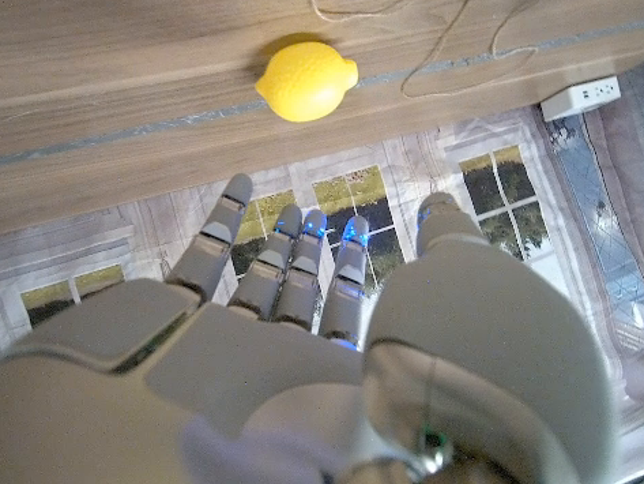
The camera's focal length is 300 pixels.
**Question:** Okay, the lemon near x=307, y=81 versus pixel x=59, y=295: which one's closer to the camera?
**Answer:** the lemon near x=307, y=81

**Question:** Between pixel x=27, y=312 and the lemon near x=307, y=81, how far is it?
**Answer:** approximately 618 millimetres

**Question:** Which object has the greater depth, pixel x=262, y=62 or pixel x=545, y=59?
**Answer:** pixel x=545, y=59

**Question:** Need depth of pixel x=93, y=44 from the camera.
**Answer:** approximately 207 millimetres

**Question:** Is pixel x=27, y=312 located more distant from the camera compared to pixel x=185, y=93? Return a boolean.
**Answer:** true

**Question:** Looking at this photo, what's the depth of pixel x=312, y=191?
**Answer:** approximately 622 millimetres

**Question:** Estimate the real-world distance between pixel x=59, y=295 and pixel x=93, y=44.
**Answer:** approximately 500 millimetres

